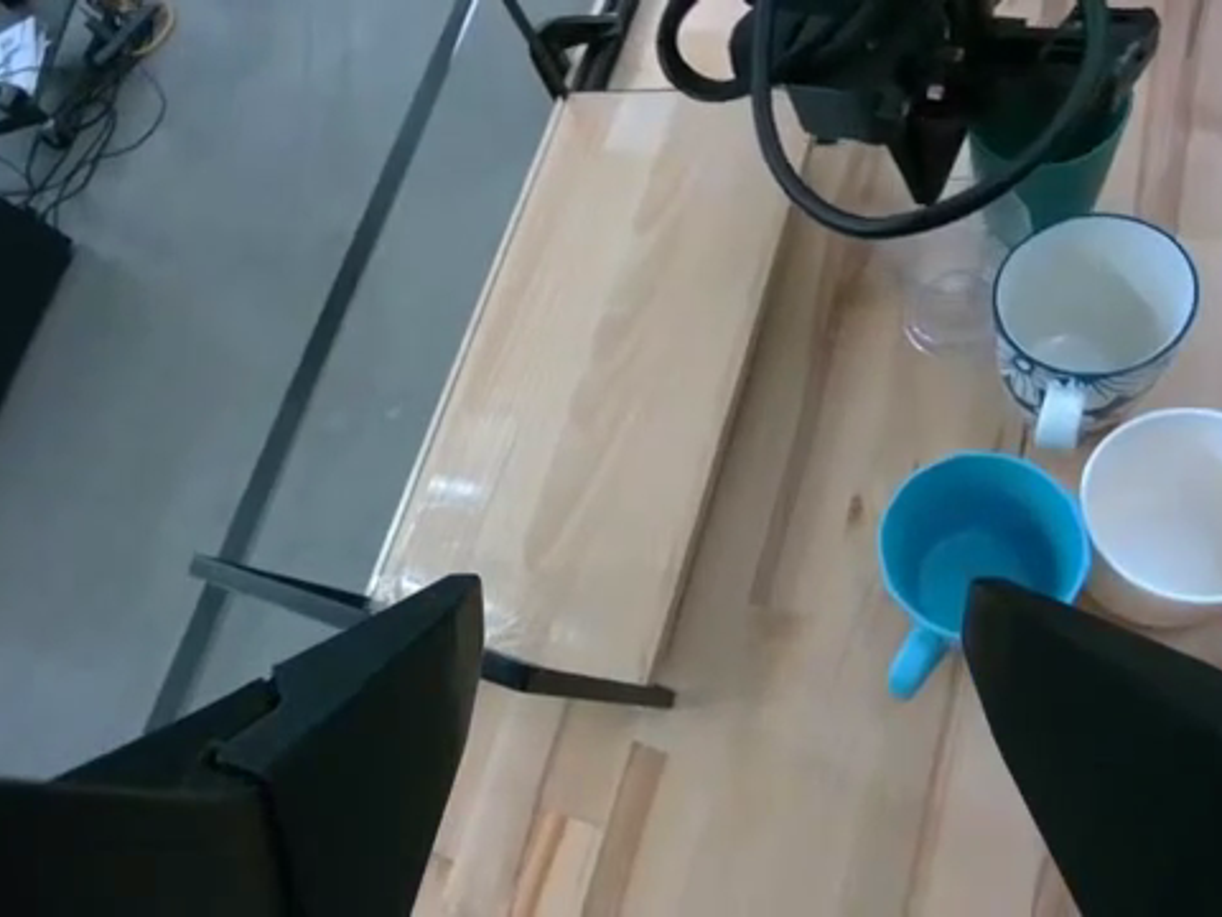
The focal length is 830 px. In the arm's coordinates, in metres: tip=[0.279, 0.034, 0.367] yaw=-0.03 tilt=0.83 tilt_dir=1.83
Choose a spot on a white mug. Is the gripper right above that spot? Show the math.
White mug: pixel (1195, 485)
Where the gripper would land: (887, 785)
Error right in the picture ≈ 0.150 m
Error up in the picture ≈ 0.114 m
Picture right, in the arm's axes = (cos(yaw), sin(yaw)) = (cos(-0.03), sin(-0.03)) = (1.000, -0.030)
Picture up, in the arm's axes = (-sin(yaw), cos(yaw)) = (0.030, 1.000)
Move = error right × picture right + error up × picture up = 0.150 × (1.000, -0.030) + 0.114 × (0.030, 1.000) = (0.153, 0.110) m
Target = tip + move = (0.279, 0.034) + (0.153, 0.110) = (0.432, 0.144) m
Length of the move = √(0.153² + 0.110²) = 0.188 m
Lined up (within 0.02 m)? 0.188 ≥ 0.02, so no
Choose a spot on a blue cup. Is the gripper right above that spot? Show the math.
Blue cup: pixel (981, 520)
Where the gripper would land: (887, 785)
Error right in the picture ≈ 0.065 m
Error up in the picture ≈ 0.126 m
Picture right, in the arm's axes = (cos(yaw), sin(yaw)) = (cos(-0.03), sin(-0.03)) = (1.000, -0.030)
Picture up, in the arm's axes = (-sin(yaw), cos(yaw)) = (0.030, 1.000)
Move = error right × picture right + error up × picture up = 0.065 × (1.000, -0.030) + 0.126 × (0.030, 1.000) = (0.069, 0.124) m
Target = tip + move = (0.279, 0.034) + (0.069, 0.124) = (0.348, 0.158) m
Length of the move = √(0.069² + 0.124²) = 0.142 m
Lined up (within 0.02 m)? 0.142 ≥ 0.02, so no
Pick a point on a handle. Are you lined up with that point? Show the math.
Handle: pixel (925, 648)
Where the gripper would land: (887, 785)
Error right in the picture ≈ 0.027 m
Error up in the picture ≈ 0.052 m
Picture right, in the arm's axes = (cos(yaw), sin(yaw)) = (cos(-0.03), sin(-0.03)) = (1.000, -0.030)
Picture up, in the arm's axes = (-sin(yaw), cos(yaw)) = (0.030, 1.000)
Move = error right × picture right + error up × picture up = 0.027 × (1.000, -0.030) + 0.052 × (0.030, 1.000) = (0.029, 0.051) m
Target = tip + move = (0.279, 0.034) + (0.029, 0.051) = (0.308, 0.085) m
Length of the move = √(0.029² + 0.051²) = 0.059 m
Lined up (within 0.02 m)? 0.059 ≥ 0.02, so no
